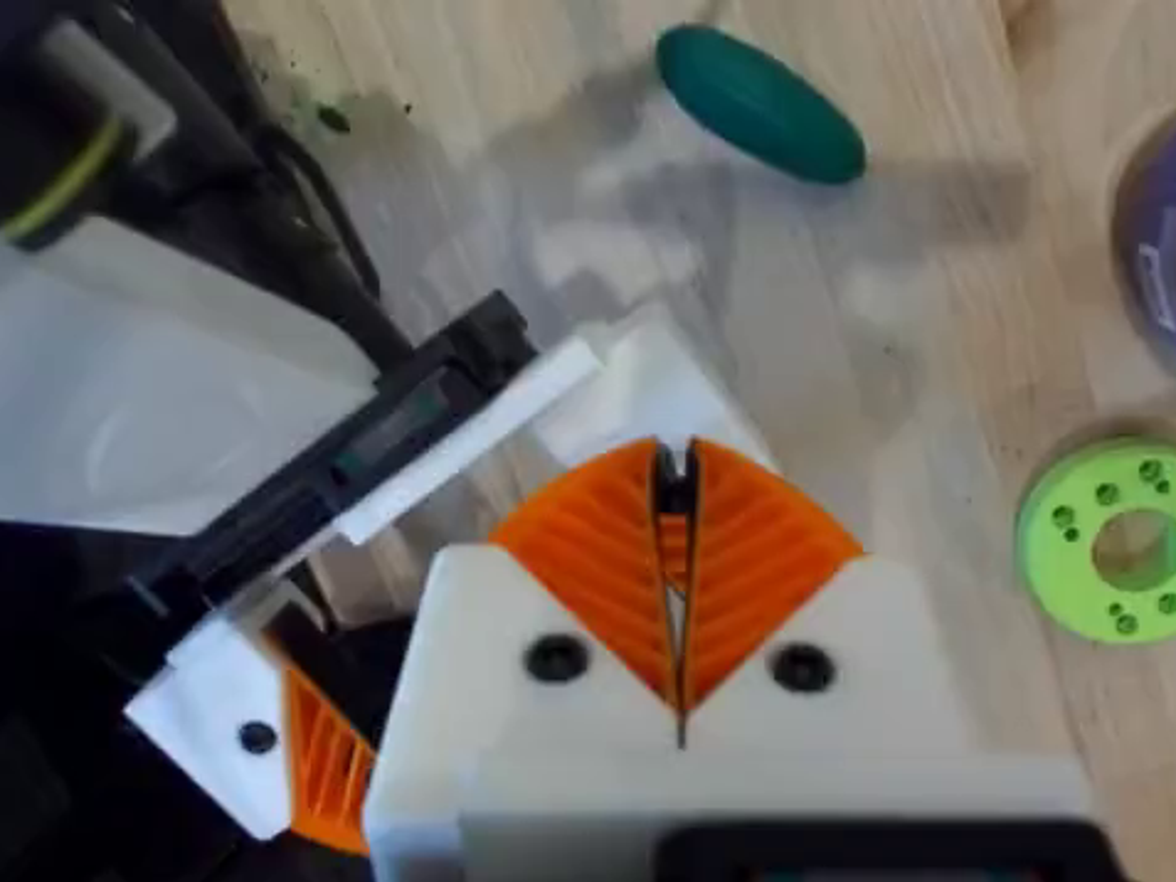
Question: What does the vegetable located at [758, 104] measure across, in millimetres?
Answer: It measures about 33 millimetres.

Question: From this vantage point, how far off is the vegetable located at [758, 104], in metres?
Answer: Maybe 0.328 metres.

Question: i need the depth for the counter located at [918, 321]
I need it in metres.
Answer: Its depth is about 0.374 metres.

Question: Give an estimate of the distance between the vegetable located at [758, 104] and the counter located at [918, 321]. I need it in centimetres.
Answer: Straight line: 11.2 centimetres.

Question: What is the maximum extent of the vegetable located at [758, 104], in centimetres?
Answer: Maybe 9.0 centimetres.

